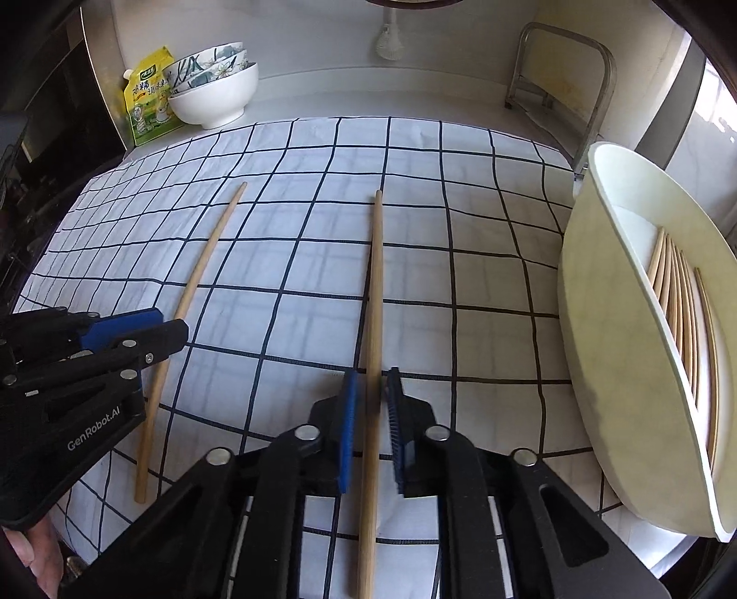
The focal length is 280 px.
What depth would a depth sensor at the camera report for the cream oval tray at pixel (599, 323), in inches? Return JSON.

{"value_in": 3.4}

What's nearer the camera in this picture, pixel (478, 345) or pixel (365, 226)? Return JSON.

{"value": "pixel (478, 345)"}

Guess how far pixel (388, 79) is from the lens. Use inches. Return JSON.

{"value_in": 12.4}

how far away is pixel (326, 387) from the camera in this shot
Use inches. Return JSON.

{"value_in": 4.9}

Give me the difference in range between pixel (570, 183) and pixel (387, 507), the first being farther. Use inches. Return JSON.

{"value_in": 3.5}

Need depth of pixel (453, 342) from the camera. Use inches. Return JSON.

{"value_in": 5.3}

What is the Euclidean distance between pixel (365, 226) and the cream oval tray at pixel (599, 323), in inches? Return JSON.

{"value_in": 5.6}

